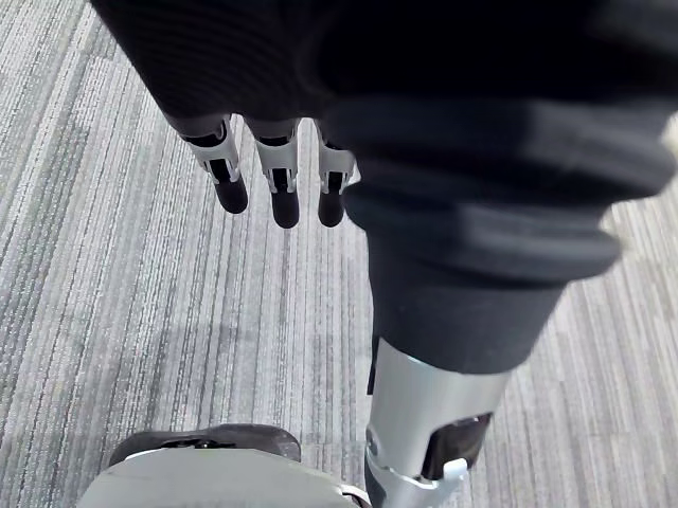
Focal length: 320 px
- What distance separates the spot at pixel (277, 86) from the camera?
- 68 millimetres.
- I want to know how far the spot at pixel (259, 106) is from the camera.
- 77 millimetres.
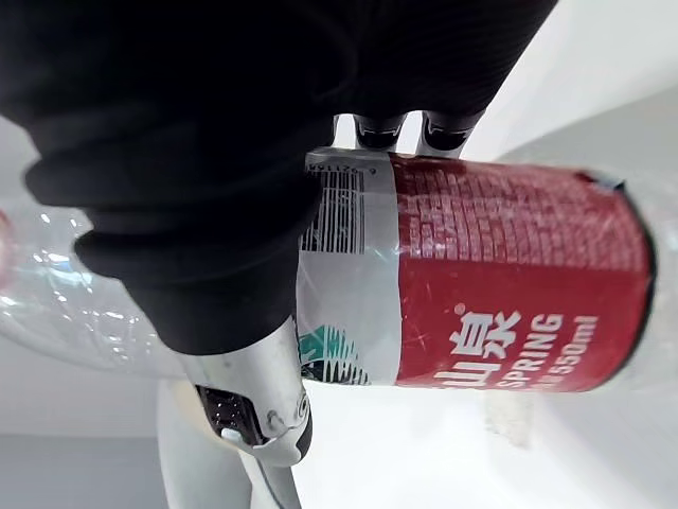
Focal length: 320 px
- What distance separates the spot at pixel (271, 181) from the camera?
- 51 millimetres.
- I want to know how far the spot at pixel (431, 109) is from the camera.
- 75 millimetres.
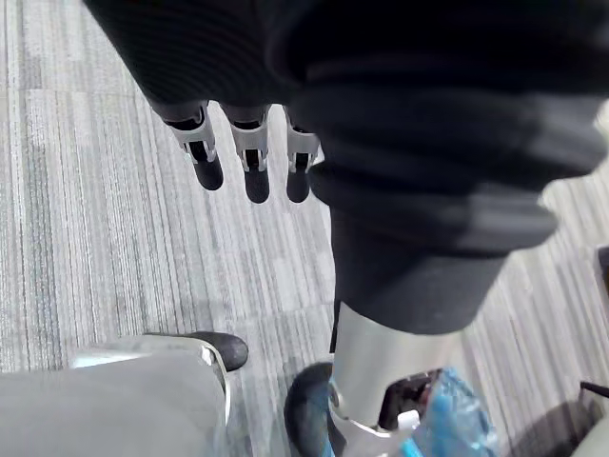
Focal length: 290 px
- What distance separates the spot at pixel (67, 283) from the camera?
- 439 millimetres.
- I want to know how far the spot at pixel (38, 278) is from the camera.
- 427 millimetres.
